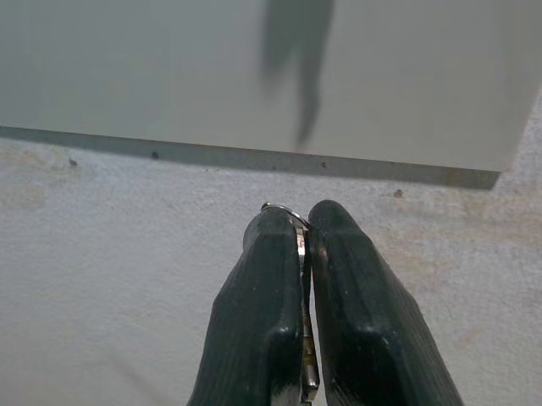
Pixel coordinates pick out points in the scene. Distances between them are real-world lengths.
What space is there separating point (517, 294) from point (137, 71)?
0.572 feet

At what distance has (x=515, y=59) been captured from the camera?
98 millimetres

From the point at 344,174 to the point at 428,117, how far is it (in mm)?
36

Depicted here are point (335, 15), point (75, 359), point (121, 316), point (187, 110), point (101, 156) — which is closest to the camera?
point (335, 15)

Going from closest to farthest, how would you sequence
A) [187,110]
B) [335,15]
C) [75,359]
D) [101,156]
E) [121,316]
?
[335,15]
[187,110]
[101,156]
[121,316]
[75,359]

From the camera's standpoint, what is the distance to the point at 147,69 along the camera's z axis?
0.130 meters

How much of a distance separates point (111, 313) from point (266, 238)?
19.0 cm

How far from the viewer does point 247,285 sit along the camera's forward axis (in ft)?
0.211

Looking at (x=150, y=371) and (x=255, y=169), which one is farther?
(x=150, y=371)

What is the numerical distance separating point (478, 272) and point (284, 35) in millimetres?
118

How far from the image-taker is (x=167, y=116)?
13.9 cm

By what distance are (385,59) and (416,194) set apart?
0.169 ft

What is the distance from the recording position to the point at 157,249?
0.183 m

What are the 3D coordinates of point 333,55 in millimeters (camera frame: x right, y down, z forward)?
(20, -47, 111)

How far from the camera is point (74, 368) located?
27.1cm

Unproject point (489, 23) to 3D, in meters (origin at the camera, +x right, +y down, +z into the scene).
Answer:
(0.060, -0.049, 0.095)

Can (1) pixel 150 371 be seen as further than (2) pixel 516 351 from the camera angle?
Yes

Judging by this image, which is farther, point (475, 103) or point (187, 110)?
point (187, 110)

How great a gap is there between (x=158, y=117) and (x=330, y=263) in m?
0.102

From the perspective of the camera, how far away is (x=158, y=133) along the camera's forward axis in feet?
0.476

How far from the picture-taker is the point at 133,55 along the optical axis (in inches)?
5.06

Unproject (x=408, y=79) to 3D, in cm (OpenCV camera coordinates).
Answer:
(4.3, -3.8, 10.8)

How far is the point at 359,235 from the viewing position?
76 mm
